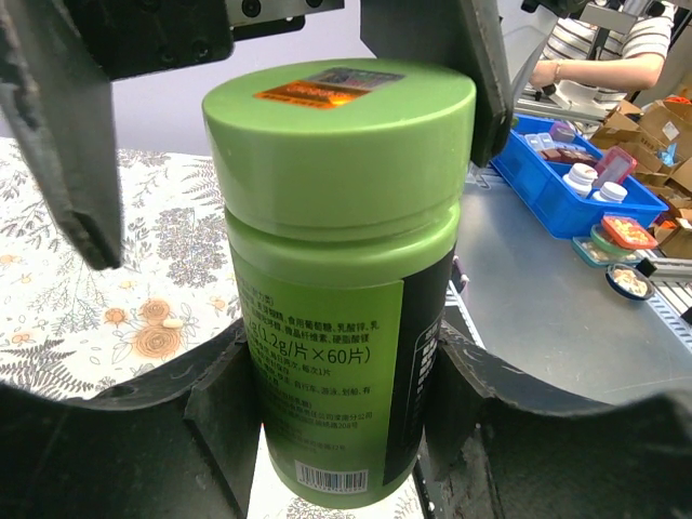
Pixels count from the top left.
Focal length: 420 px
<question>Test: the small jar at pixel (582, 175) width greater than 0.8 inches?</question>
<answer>yes</answer>
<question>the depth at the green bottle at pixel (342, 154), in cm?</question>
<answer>Approximately 6.0 centimetres.</answer>
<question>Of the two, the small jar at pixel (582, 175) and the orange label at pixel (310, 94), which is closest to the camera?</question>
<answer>The orange label, I think.</answer>
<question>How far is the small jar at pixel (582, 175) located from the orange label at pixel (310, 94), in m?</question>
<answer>Straight line: 0.753 metres.</answer>
